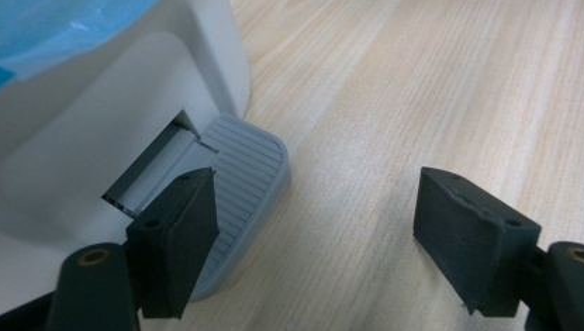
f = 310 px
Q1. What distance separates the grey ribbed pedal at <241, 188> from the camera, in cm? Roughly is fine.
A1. 12 cm

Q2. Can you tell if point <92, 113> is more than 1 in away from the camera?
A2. yes

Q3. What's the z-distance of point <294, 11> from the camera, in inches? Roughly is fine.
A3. 8 in

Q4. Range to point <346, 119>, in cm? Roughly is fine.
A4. 14 cm

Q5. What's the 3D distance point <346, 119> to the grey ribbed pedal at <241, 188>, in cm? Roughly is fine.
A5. 6 cm

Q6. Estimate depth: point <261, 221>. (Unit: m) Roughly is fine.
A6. 0.12 m

